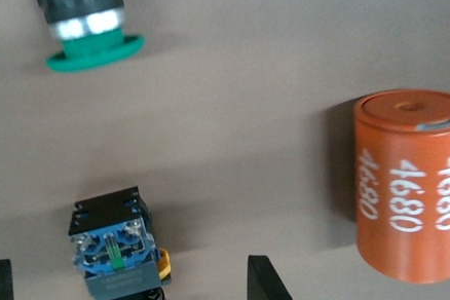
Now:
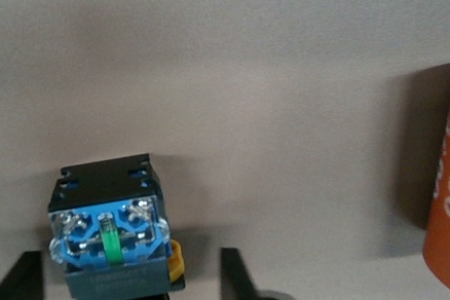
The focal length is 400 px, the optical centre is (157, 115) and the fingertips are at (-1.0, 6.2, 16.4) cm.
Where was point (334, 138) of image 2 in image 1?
[274, 161]
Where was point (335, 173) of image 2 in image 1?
[280, 186]
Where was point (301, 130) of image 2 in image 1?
[248, 158]
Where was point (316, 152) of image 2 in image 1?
[263, 173]
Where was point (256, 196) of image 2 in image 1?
[222, 209]
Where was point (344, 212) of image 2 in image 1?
[293, 215]
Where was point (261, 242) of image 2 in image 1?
[232, 242]
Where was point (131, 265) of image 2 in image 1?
[130, 268]
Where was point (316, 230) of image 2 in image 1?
[274, 231]
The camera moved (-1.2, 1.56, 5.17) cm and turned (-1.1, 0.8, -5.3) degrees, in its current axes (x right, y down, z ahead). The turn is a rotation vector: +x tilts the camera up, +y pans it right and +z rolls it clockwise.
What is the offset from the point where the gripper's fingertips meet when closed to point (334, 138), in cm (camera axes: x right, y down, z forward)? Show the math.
In image 1: (274, 161)
Lens distortion: small
Corrected for the turn = (274, 161) rotated by (1.1, -0.8, 5.3) degrees = (263, 163)
Shift in x = 263 − 334 = -71 px
Pixels from centre = 263 − 157 = 106 px
Depth = (focal length × move right − pixels from centre × move ahead) ÷ shift = (400 × (-1.2) − 106 × 5.17) ÷ (-71) = (-480 − 548.02) ÷ (-71) = -1028.02 ÷ (-71) = 14.5 cm
Right of the camera = (x − centre x) × depth ÷ focal length = (334 − 157) × 14.5 ÷ 400 = 6.4 cm
Down from the camera = (y − centre y) × depth ÷ focal length = (138 − 115) × 14.5 ÷ 400 = 0.8 cm
Offset = (right, down, depth) − fingertips = (6.4, 0.8, 14.5) − (-1.0, 6.2, 16.4) = (7.4, -5.4, -1.9) cm
Would the fingertips close on that exact spot? no
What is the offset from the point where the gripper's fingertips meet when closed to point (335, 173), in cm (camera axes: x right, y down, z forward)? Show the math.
In image 1: (280, 186)
Lens distortion: small
Corrected for the turn = (280, 186) rotated by (1.1, -0.8, 5.3) degrees = (267, 189)
Shift in x = 267 − 335 = -68 px
Pixels from centre = 267 − 157 = 110 px
Depth = (focal length × move right − pixels from centre × move ahead) ÷ shift = (400 × (-1.2) − 110 × 5.17) ÷ (-68) = (-480 − 568.7) ÷ (-68) = -1048.7 ÷ (-68) = 15.4 cm
Right of the camera = (x − centre x) × depth ÷ focal length = (335 − 157) × 15.4 ÷ 400 = 6.9 cm
Down from the camera = (y − centre y) × depth ÷ focal length = (173 − 115) × 15.4 ÷ 400 = 2.2 cm
Offset = (right, down, depth) − fingertips = (6.9, 2.2, 15.4) − (-1.0, 6.2, 16.4) = (7.9, -4.0, -1.0) cm
Would the fingertips close on that exact spot? no
